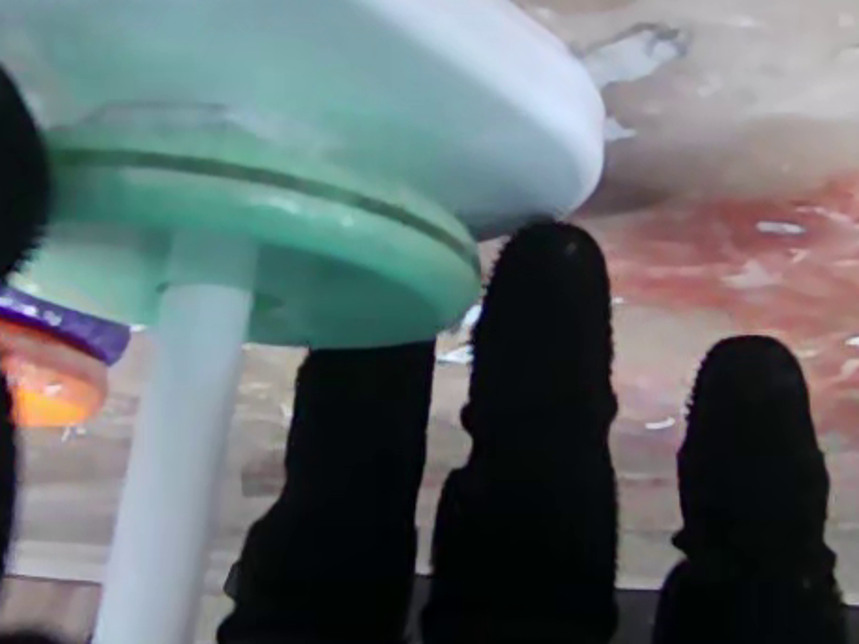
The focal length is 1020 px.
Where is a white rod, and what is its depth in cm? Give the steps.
Position in the image: (148, 605)
Edges: (131, 452), (221, 470)
Size in the image = sqrt((221 - 131)^2 + (470 - 452)^2) = 92 px
True size ≈ 1.1 cm
Distance = focal length * true size / size in the image = 1020 * 1.1 / 92 = 12.2 cm
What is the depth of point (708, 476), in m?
0.149
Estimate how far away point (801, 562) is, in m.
0.142
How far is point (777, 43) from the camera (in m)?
0.121
